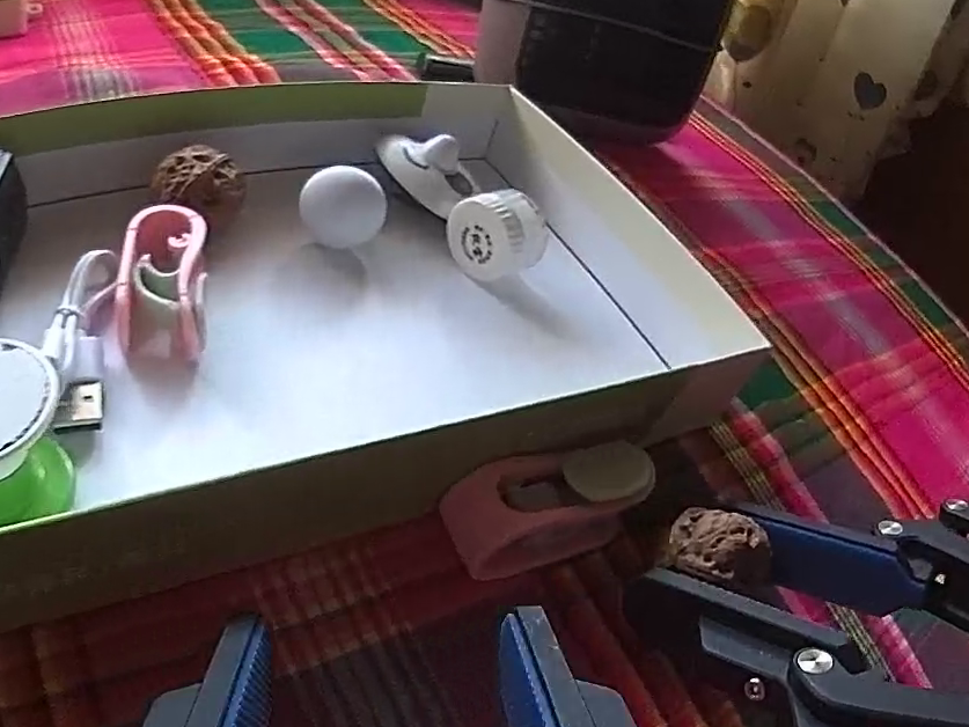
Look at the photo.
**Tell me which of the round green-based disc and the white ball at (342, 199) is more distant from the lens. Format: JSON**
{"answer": "white ball"}

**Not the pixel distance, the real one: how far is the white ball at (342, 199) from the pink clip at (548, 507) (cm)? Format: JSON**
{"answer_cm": 11.0}

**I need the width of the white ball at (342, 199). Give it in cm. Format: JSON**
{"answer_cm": 2.6}

